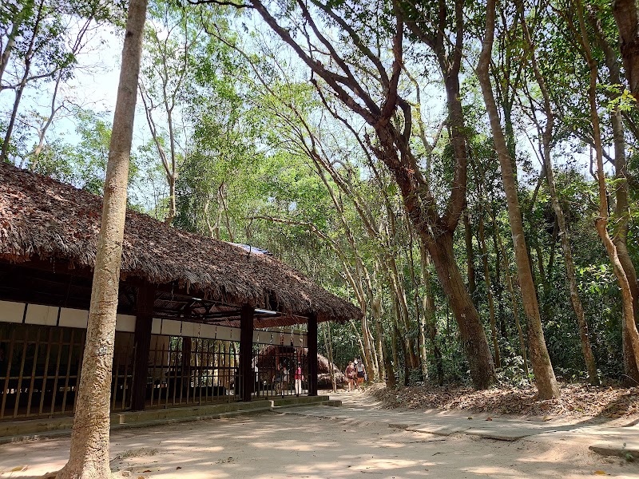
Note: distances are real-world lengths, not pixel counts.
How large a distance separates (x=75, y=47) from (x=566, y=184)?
1283cm

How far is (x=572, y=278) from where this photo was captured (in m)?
7.10

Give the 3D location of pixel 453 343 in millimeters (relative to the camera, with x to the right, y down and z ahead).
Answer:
(3190, 2485, 10016)

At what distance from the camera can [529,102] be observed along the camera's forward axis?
10523mm

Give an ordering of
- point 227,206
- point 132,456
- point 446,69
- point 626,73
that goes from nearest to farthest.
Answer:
1. point 132,456
2. point 626,73
3. point 446,69
4. point 227,206

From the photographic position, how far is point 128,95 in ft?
12.3

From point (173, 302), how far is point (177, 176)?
7.50 metres

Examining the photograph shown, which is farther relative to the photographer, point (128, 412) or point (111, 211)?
point (128, 412)

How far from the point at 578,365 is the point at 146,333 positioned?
8.35 m

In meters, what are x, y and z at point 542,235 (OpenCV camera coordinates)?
(5.26, -0.10, 9.89)

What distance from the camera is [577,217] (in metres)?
10.0

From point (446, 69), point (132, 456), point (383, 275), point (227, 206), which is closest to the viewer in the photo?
point (132, 456)

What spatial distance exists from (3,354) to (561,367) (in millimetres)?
10774

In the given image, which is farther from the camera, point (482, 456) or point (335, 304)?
point (335, 304)

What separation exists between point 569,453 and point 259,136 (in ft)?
34.6

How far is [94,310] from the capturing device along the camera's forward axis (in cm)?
318

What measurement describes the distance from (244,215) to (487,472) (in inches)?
594

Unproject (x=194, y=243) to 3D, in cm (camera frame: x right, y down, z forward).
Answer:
(-250, 7, 841)

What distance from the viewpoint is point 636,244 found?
7941mm

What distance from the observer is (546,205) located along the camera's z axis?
1088 cm

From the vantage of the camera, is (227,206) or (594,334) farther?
(227,206)

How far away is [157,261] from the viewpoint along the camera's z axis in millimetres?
6285

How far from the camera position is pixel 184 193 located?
1739 centimetres
